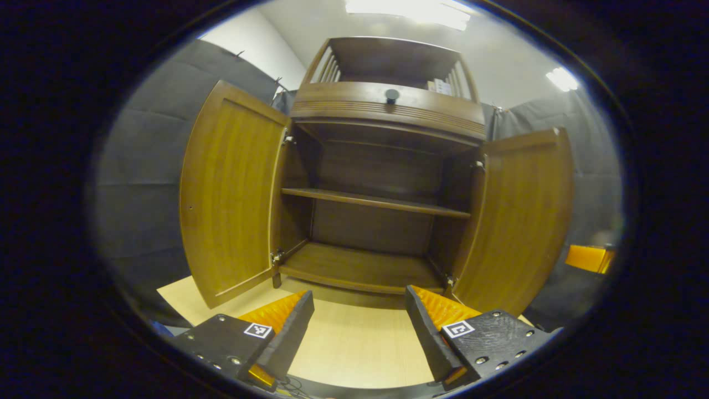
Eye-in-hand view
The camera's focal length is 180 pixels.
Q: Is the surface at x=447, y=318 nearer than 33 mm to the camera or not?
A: no
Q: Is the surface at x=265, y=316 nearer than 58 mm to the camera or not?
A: no
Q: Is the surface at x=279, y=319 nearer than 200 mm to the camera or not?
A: yes
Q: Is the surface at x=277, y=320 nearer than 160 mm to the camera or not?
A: yes
